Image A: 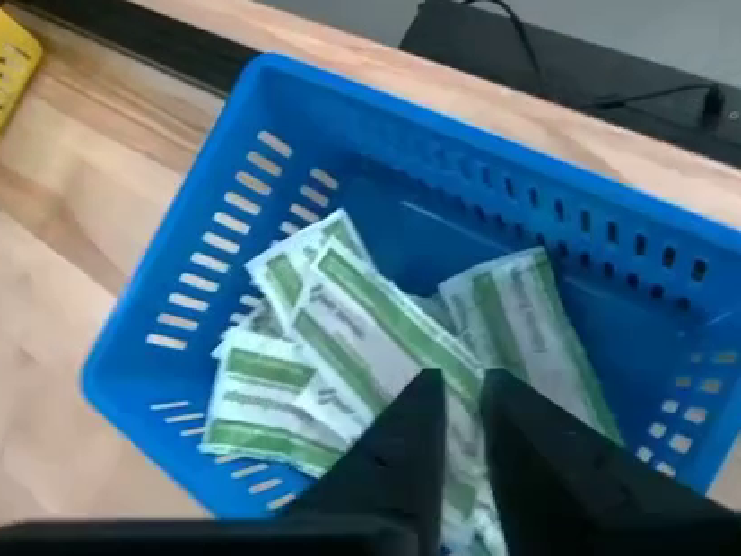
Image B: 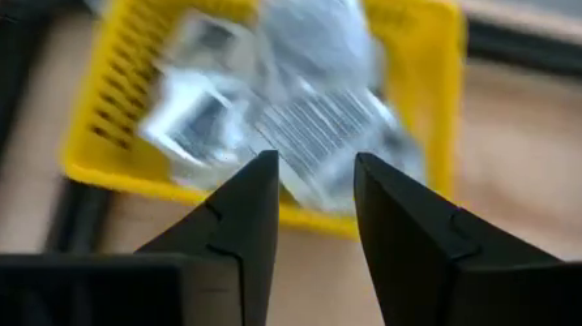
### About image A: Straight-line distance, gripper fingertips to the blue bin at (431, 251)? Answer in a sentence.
It measures 9.2 cm.

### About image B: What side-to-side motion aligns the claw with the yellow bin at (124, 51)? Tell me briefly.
8.0 cm left, approximately.

